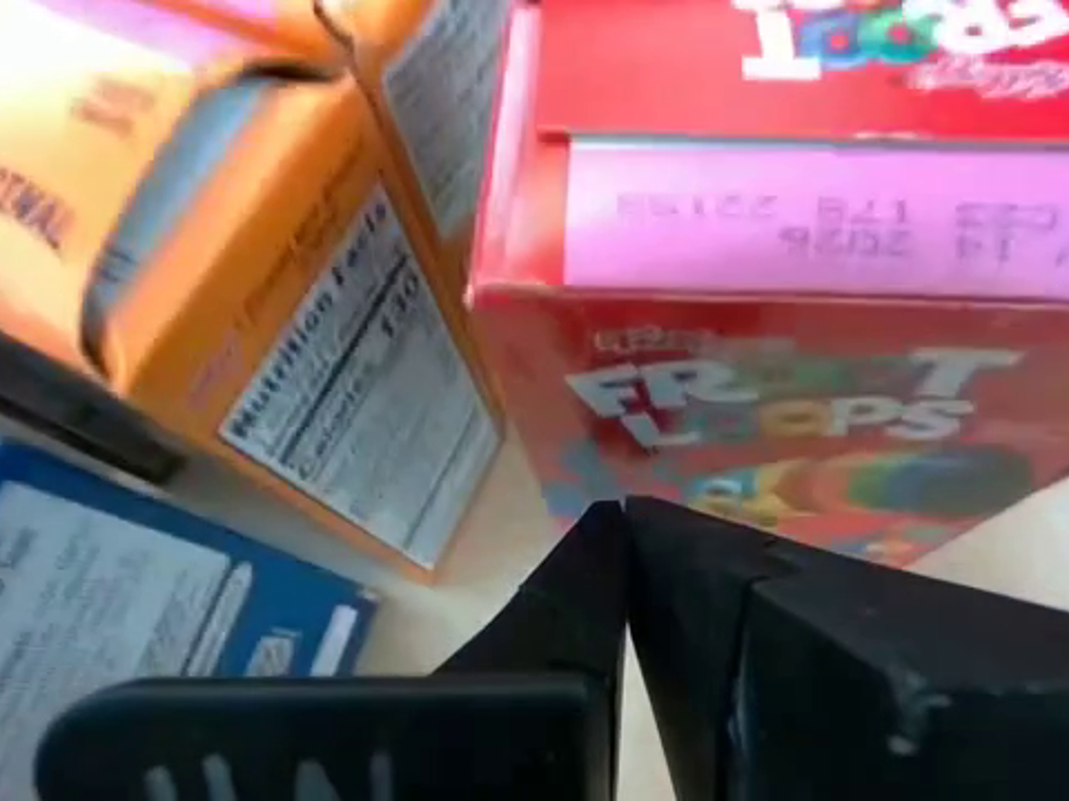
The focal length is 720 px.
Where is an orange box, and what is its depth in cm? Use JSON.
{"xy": [116, 176], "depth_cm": 6.7}
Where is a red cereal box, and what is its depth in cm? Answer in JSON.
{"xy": [869, 232], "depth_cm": 6.6}
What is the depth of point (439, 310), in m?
0.121
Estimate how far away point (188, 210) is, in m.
0.068
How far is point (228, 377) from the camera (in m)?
0.077
